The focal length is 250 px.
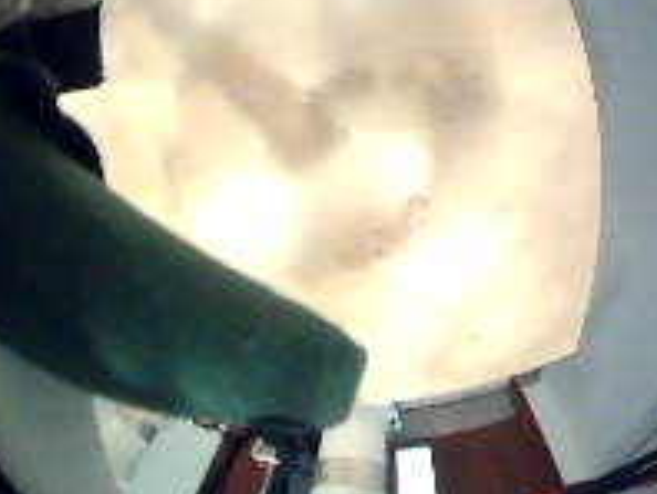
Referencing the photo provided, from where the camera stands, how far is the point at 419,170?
0.20 m

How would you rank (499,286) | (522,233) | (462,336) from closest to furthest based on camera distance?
(522,233), (499,286), (462,336)

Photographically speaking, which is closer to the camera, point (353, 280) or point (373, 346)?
point (353, 280)

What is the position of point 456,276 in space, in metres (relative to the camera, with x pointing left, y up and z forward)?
(-0.125, -0.034, 0.230)

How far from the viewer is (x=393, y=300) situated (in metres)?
0.25

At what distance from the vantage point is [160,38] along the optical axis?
0.590ft

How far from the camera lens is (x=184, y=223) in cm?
26.1

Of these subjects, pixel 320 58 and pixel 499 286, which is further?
pixel 499 286

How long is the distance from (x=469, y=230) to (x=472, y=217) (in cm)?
1.3

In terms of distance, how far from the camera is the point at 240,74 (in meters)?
0.19

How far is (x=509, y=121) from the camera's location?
0.16 meters

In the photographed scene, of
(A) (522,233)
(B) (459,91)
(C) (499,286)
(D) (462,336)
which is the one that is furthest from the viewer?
(D) (462,336)

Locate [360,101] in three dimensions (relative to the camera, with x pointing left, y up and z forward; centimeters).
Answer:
(-2.5, 11.9, 18.0)

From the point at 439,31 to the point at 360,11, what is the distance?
7.2 centimetres

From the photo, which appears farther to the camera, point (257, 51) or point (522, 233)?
point (522, 233)

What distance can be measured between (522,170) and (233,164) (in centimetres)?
27.3

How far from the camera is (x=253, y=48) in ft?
0.57

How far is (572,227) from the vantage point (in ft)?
0.62

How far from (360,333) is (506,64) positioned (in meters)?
0.31

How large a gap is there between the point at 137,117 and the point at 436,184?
33.1 cm

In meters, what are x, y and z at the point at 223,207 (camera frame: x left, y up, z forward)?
(0.107, 0.037, 0.243)

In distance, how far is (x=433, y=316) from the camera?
254mm

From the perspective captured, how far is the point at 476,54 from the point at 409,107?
0.08 metres
